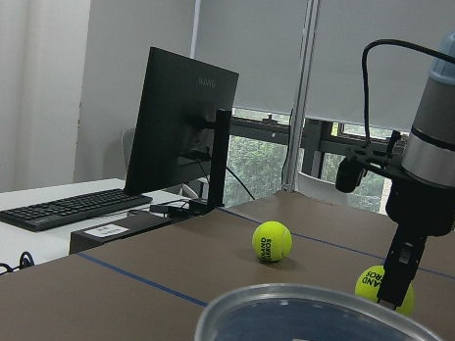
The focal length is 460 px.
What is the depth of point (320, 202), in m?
1.310
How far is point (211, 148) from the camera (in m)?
1.294
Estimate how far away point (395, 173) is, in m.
0.484
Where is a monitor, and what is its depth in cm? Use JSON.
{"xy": [188, 94], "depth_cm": 110.3}
